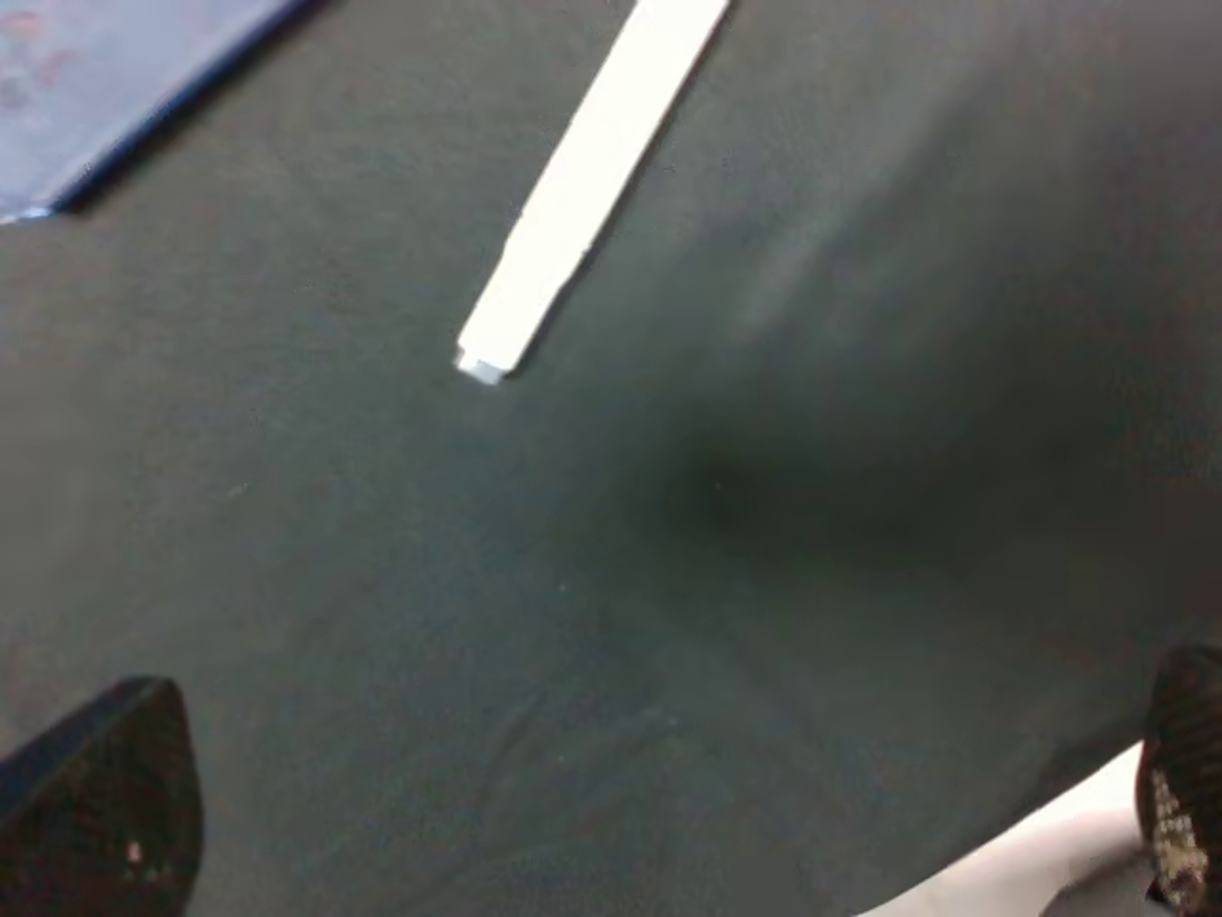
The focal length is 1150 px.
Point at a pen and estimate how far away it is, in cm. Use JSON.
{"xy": [594, 172], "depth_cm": 25.6}
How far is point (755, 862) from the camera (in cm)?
30.4
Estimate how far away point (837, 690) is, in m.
0.296
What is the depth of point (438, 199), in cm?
25.8
